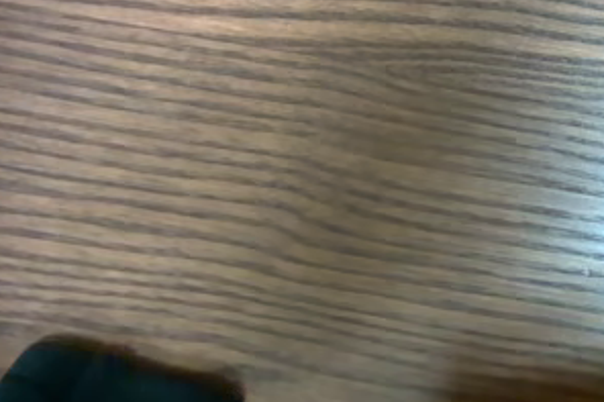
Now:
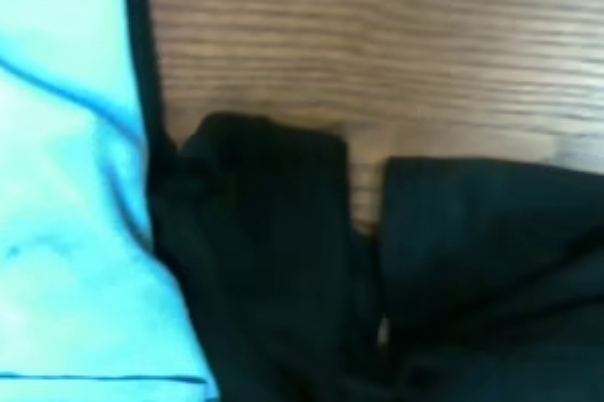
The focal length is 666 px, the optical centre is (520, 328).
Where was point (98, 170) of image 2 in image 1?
out of view
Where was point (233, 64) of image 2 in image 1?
[83, 271]
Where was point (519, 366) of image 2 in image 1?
out of view
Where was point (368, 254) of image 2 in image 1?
out of view
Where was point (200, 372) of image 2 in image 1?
out of view
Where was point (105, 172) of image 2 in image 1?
out of view
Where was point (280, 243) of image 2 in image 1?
out of view
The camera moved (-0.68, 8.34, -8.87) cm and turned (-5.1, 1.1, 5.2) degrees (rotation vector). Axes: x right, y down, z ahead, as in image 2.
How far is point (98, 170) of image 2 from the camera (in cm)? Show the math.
Match in image 1: out of view, so can't triangulate
Depth: about 23.3 cm
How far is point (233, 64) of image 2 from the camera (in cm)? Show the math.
Match in image 1: (83, 271)
Lens distortion: small
With the camera's turn undone = (83, 271) rotated by (5.1, -1.1, -5.2) degrees = (54, 251)
Parallax in y = 251 - 64 = 187 px
Pixels from centre = 251 - 328 = -77 px
Depth = (focal length * move down - pixels from centre * move ahead) / parallax = (666 * 8.34 - (-77) * (-8.87)) / 187 = (5554.44 - 682.99) / 187 = 4871.45 / 187 = 26.1 cm
